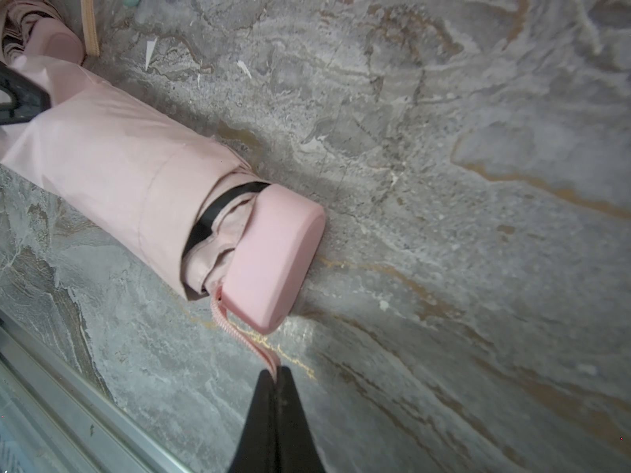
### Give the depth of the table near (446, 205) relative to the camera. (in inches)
approx. 4.1 inches

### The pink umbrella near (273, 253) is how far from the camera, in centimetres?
approx. 9.3 centimetres

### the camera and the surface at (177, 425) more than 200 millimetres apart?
nope

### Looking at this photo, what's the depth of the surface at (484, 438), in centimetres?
approx. 9.8 centimetres

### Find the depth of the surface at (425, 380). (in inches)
approx. 4.1 inches

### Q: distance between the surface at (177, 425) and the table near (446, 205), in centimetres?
approx. 17.2 centimetres

